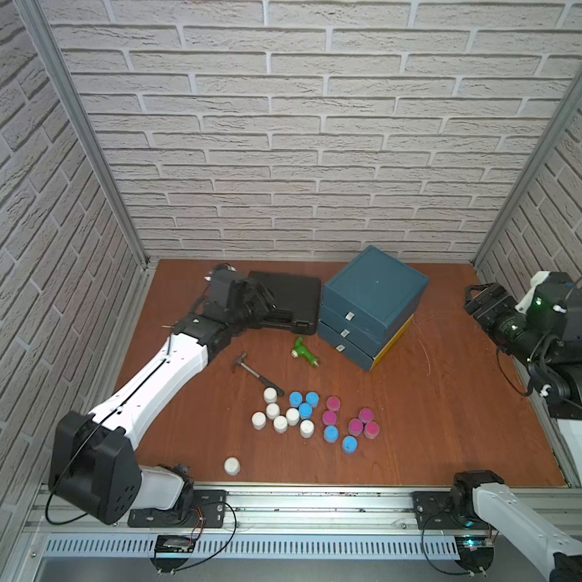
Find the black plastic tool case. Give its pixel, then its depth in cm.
(269, 299), 74.9 cm
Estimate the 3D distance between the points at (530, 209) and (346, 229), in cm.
53.2
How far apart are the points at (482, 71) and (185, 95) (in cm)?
70.0
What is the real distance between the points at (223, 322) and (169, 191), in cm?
62.3
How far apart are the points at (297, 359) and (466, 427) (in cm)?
46.1
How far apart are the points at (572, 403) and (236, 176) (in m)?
0.916
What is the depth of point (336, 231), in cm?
118.4
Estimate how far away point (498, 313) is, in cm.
56.5
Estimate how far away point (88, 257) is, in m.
0.946
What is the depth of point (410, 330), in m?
1.047
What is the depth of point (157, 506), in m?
0.599
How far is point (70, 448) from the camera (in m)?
0.417
